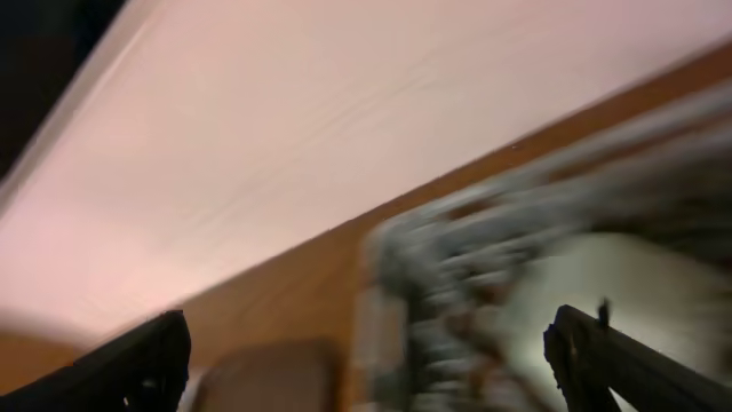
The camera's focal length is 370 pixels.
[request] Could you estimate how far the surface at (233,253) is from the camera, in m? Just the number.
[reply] 0.691
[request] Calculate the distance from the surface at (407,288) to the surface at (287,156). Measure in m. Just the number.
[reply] 0.240
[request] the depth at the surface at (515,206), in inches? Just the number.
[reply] 13.0
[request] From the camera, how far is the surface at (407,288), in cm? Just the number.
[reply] 35.9
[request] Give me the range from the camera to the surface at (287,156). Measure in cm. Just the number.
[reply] 48.7
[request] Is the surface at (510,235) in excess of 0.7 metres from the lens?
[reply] No.
